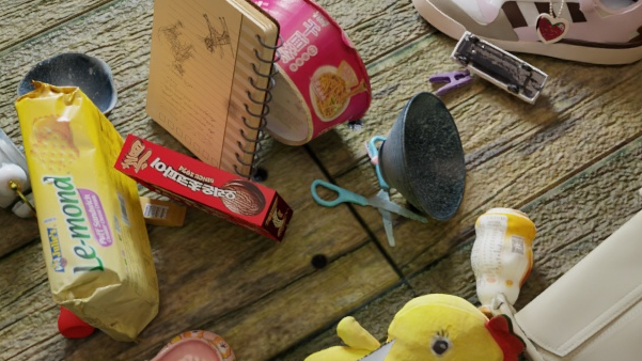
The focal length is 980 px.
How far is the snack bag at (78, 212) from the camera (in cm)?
94.6
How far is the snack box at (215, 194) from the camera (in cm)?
98.1
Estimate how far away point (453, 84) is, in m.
1.129
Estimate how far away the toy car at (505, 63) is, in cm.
112.9
